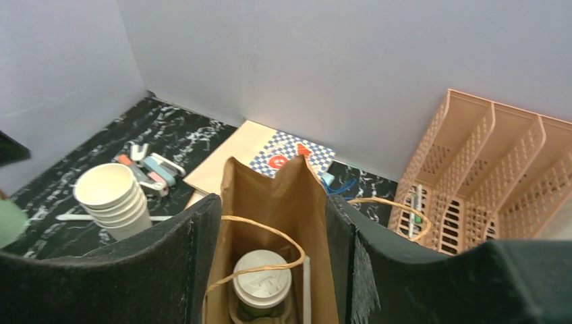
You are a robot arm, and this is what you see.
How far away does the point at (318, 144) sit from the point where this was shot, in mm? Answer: 812 millimetres.
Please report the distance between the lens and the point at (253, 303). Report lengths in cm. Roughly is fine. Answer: The depth is 42 centimetres.
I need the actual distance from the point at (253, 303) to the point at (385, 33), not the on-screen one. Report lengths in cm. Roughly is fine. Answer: Roughly 53 centimetres.
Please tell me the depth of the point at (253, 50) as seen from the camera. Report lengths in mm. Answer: Approximately 705 millimetres.
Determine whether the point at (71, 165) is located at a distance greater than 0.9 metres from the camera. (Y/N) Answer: N.
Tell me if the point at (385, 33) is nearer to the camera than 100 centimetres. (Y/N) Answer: Y.
